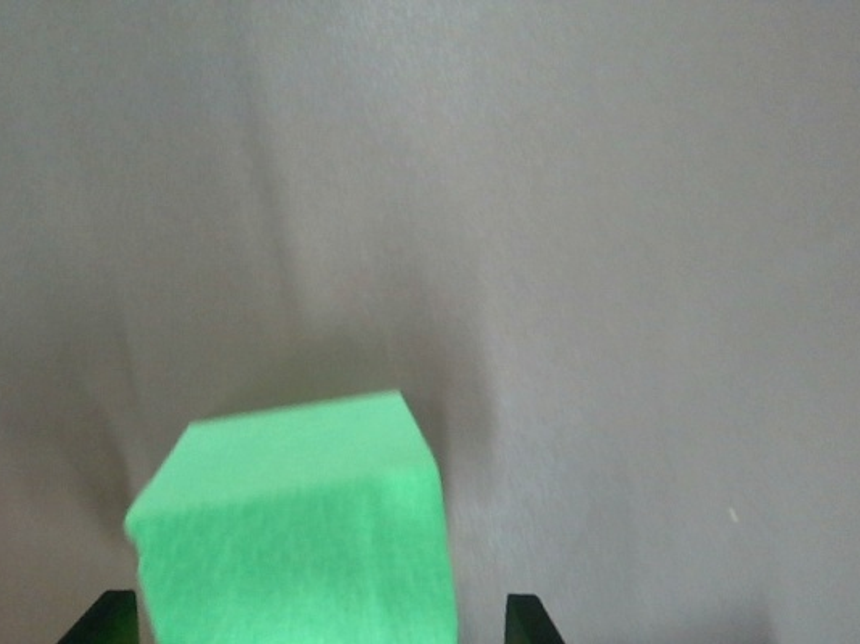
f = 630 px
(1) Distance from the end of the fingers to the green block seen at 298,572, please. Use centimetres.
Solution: My estimate: 5.6 centimeters.
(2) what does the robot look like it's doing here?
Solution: Probably grasping a block
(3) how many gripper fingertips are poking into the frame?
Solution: Two gripper fingertips are visible at the bottom edge.
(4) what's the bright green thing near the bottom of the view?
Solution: It's a block with a slightly fuzzy, foam-like or felt-like surface.
